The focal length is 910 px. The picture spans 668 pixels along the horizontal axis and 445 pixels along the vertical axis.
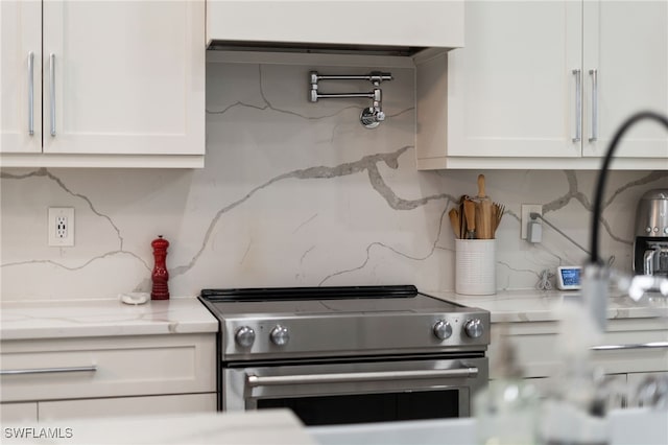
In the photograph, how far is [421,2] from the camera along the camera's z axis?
2.74 metres

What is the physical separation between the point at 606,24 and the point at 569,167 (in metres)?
0.49

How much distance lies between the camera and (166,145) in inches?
105

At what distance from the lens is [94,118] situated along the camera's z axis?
262 cm

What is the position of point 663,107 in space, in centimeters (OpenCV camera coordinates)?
(112, -39, 307)

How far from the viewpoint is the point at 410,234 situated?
3.20m

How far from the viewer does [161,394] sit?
248 centimetres

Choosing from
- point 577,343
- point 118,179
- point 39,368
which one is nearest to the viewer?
point 577,343

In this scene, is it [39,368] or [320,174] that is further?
[320,174]

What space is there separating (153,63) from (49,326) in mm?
816

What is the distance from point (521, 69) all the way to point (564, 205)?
64 cm

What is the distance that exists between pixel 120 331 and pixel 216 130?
860 millimetres

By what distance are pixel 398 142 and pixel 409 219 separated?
0.27m

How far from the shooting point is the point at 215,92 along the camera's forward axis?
3.02m

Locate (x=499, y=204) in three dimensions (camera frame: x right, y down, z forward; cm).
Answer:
(60, -7, 327)

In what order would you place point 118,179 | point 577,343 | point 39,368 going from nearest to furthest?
point 577,343 → point 39,368 → point 118,179

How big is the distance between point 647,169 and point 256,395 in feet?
5.26

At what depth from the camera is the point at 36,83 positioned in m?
2.57

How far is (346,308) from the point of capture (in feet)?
8.89

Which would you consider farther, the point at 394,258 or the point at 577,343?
the point at 394,258

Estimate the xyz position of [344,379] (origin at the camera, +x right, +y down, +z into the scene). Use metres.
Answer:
(0.03, 0.43, 2.49)

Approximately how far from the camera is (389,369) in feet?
8.40
